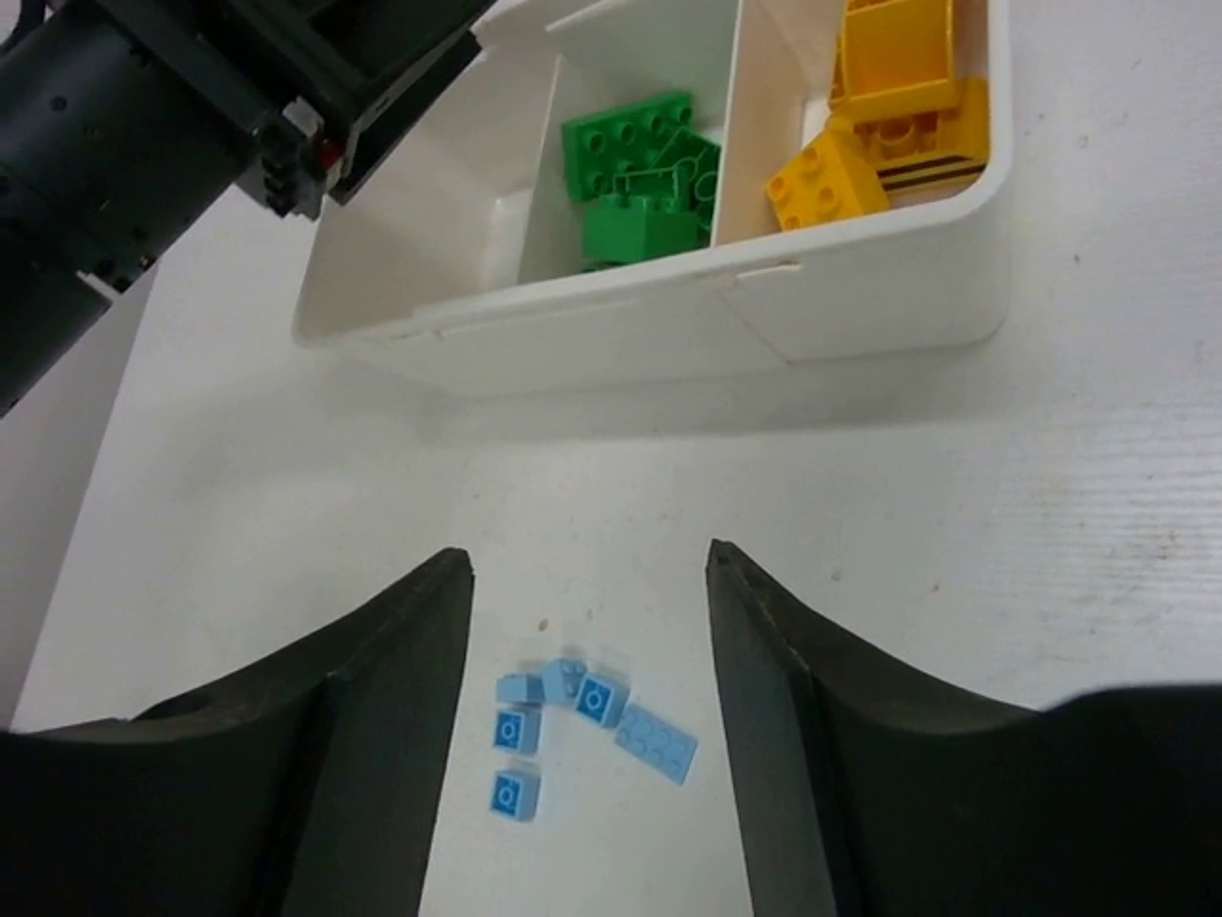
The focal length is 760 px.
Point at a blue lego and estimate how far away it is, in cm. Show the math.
Position in the image: (646, 736)
Endpoints: (620, 723), (690, 763)
Apparent size = √((690 - 620)² + (763 - 723)²) = 81 px
Physical size ≈ 3.1 cm
Distance from the camera = focal length · physical size / apparent size = 760 · 3.1 / 81 = 29.1 cm
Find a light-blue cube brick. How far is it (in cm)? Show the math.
Position in the image: (516, 788)
Endpoints: (492, 790), (537, 799)
Apparent size = √((537 - 492)² + (799 - 790)²) = 46 px
Physical size ≈ 1.9 cm
Distance from the camera = focal length · physical size / apparent size = 760 · 1.9 / 46 = 31.4 cm
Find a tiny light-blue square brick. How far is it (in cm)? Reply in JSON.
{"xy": [562, 673], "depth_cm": 29.7}
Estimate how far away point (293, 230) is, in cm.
55.9
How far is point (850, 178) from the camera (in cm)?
24.9
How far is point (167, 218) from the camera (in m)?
0.210
